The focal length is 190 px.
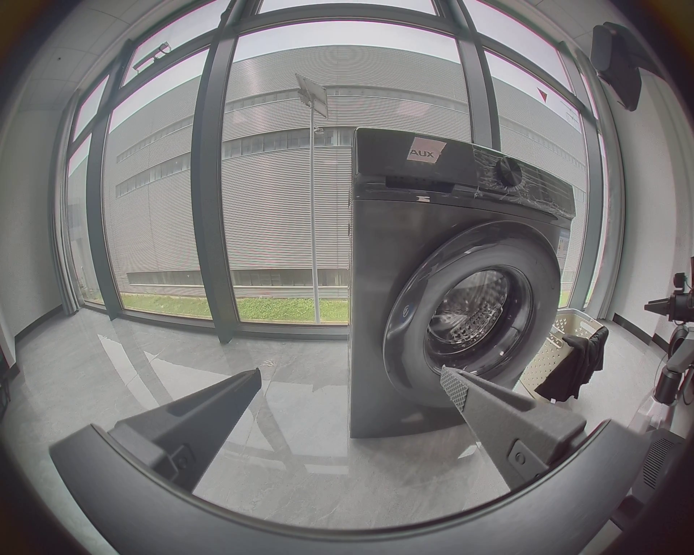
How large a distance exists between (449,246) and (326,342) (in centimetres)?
92.6

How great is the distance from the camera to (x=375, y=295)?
1.109 ft

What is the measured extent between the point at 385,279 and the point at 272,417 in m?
0.676

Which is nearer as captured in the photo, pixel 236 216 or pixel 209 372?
pixel 209 372

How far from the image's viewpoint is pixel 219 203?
863mm

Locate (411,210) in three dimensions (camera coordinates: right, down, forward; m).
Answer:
(0.107, -0.111, 0.289)

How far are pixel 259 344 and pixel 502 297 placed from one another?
1.154 metres

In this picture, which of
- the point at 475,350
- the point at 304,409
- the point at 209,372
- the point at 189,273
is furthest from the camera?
the point at 189,273

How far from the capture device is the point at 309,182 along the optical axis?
0.869 metres

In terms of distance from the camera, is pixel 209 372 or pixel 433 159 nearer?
pixel 433 159

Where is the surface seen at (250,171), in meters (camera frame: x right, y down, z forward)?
(-0.506, -0.558, 0.841)

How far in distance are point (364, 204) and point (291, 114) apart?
906 mm

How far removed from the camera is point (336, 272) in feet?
3.338

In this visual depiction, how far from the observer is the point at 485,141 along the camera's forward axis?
688 millimetres

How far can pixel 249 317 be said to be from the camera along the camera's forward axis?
1106mm

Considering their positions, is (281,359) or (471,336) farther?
(281,359)

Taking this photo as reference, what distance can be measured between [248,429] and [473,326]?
2.700 feet

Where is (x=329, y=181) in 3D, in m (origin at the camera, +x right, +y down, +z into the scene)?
(-0.087, -0.478, 0.867)

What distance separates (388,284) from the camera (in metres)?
0.332

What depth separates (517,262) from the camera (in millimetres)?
300

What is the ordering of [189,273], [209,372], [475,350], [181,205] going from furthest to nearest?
[189,273], [181,205], [209,372], [475,350]

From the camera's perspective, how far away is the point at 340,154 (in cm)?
82.4

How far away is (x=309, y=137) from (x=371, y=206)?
0.797 metres
